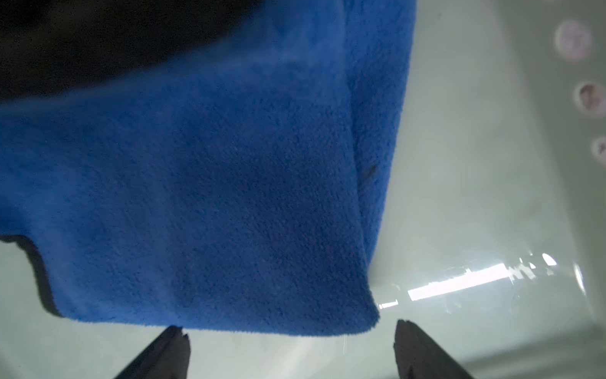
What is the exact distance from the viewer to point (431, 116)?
0.296 ft

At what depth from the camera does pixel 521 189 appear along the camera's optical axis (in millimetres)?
94

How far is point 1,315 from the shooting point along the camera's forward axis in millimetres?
151

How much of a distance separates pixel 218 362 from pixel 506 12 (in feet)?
0.60

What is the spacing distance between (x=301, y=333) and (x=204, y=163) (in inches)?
2.73

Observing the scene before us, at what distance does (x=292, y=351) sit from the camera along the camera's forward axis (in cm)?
12.8

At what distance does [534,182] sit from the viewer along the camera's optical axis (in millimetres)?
93

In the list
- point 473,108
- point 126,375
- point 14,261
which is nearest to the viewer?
point 126,375

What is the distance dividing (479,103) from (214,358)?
16.1 centimetres

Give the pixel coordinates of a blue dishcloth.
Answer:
(207, 190)

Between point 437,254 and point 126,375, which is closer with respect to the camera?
point 126,375

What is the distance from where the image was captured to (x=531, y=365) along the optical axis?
11.2 centimetres

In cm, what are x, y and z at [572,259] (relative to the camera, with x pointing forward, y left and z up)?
(9.9, -9.9, -2.4)

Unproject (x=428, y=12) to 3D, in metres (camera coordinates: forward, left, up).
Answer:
(0.082, -0.039, 0.052)

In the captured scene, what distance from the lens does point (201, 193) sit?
0.10 m

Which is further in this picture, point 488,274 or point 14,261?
point 14,261

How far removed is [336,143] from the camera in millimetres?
85

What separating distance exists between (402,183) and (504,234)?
4.1 cm
